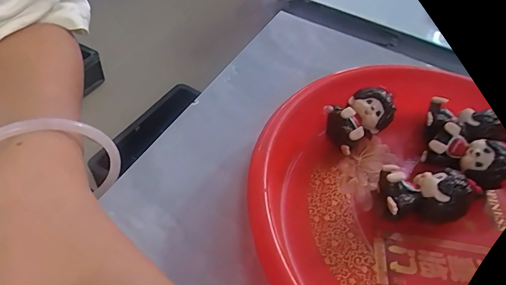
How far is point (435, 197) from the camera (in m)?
0.16
